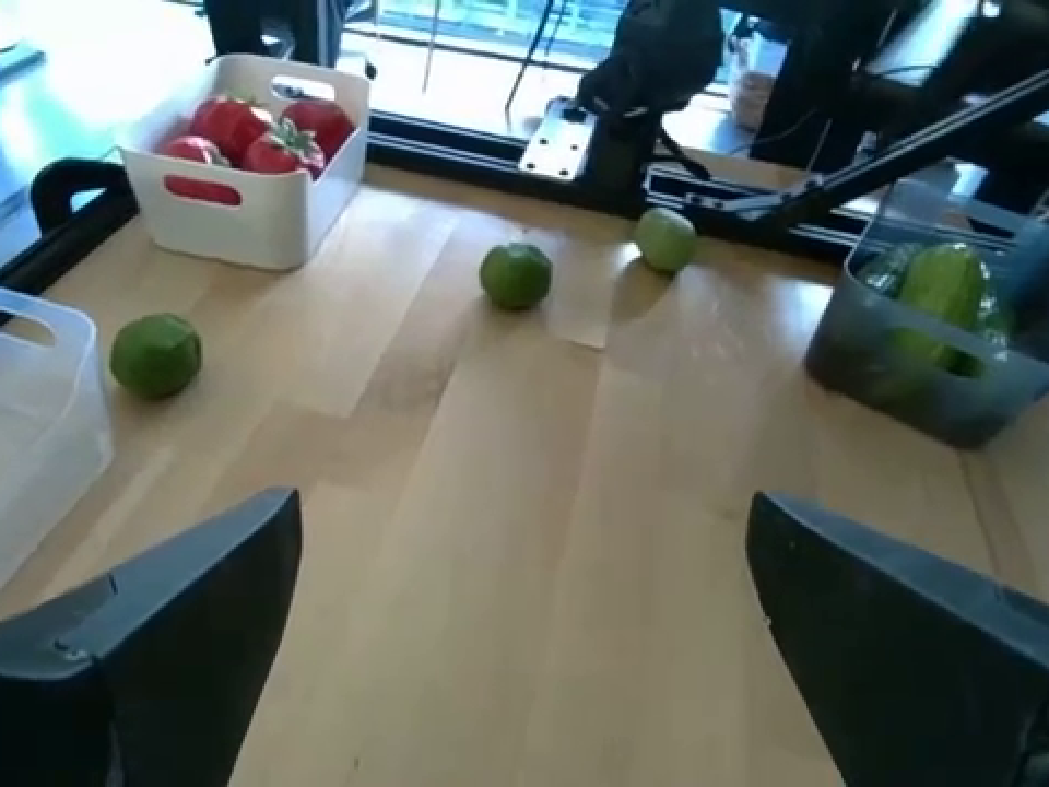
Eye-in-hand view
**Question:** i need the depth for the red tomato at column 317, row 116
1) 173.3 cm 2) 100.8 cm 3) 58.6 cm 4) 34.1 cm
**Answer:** 3

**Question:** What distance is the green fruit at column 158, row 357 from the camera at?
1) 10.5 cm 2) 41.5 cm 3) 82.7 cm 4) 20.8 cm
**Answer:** 2

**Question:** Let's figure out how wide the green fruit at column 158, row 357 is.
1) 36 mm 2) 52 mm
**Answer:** 2

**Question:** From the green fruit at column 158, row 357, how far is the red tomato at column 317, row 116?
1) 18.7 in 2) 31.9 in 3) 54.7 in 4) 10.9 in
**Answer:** 4

